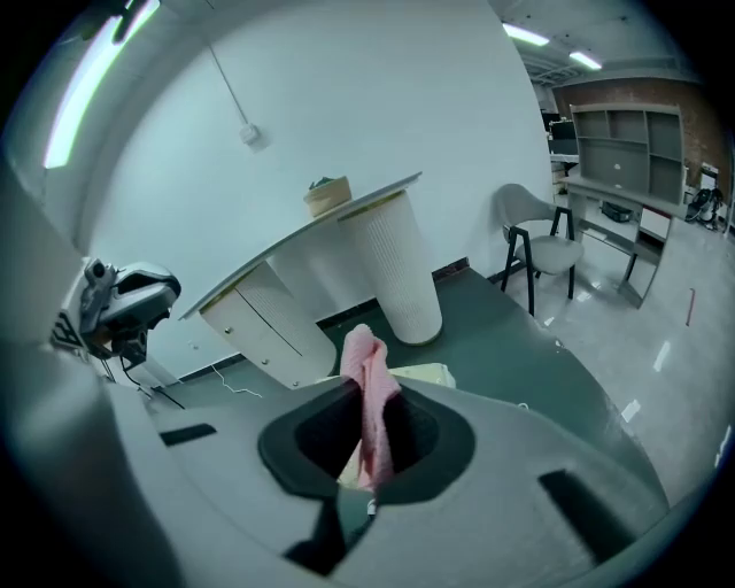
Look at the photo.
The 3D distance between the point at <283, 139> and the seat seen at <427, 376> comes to 1193 millimeters.
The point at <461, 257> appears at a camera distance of 1172 millimeters.
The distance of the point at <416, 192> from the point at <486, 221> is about 577 millimeters.
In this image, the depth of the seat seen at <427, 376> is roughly 328 millimeters.
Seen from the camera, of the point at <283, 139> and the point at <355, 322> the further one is the point at <355, 322>.
